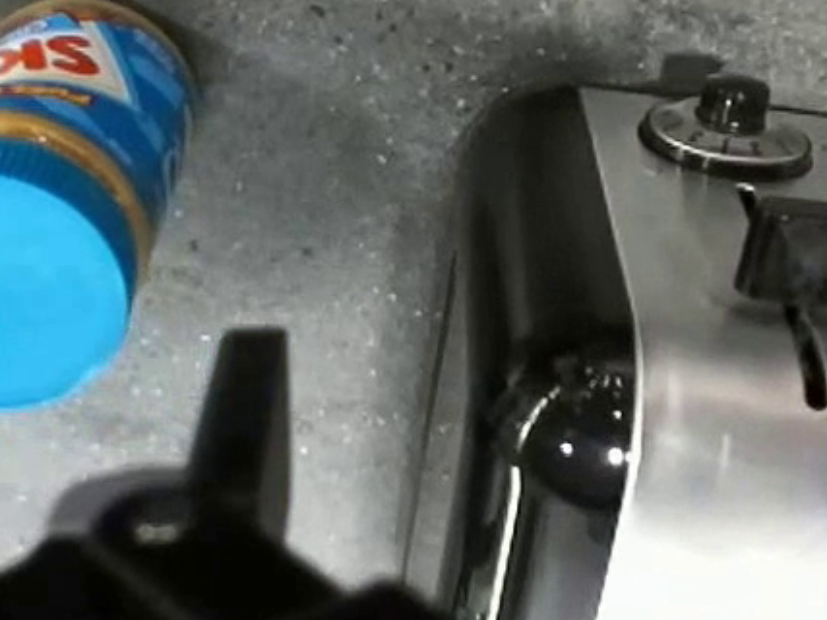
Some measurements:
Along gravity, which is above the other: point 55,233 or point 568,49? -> Point 55,233 is higher.
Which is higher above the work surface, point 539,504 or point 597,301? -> It's point 539,504.
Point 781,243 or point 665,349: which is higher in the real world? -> It's point 665,349.
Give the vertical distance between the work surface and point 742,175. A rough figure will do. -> Its height is 0.08 metres.
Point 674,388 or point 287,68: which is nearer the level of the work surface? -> It's point 287,68.
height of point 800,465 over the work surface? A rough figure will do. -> It's 0.19 metres up.
